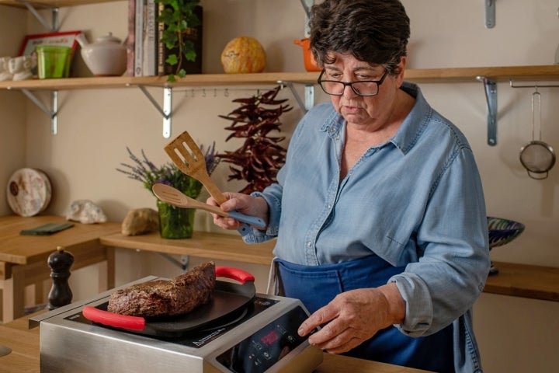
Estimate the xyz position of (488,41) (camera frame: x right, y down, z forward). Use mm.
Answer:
(673, -466, 2064)

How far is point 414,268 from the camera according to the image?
1.16 m

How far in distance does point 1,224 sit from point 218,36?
47.7 inches

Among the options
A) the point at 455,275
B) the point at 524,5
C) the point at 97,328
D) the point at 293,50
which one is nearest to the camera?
the point at 97,328

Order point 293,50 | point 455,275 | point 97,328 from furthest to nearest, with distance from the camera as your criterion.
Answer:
point 293,50 → point 455,275 → point 97,328

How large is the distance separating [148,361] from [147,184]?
1573mm

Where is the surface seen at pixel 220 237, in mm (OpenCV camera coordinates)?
(-227, 197, 2488)

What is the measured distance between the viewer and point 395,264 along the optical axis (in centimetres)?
125

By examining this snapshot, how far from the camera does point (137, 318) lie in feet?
2.93

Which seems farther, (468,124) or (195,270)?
(468,124)

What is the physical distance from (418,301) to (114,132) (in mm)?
1999

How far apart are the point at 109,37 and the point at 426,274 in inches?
71.5

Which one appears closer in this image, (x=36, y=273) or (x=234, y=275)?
(x=234, y=275)

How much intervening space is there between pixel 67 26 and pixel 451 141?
84.3 inches

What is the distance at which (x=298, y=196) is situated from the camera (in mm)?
1403

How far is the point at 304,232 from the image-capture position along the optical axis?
134 cm

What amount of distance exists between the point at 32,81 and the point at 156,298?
1.97 meters

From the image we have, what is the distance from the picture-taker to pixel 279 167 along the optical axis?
2238mm

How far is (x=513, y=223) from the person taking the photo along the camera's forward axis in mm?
1948

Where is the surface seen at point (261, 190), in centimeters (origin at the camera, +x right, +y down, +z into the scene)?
(-6, 1, 223)

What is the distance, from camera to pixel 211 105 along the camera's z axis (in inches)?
101

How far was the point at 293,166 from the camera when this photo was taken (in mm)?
1470

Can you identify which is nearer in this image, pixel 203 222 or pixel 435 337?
pixel 435 337
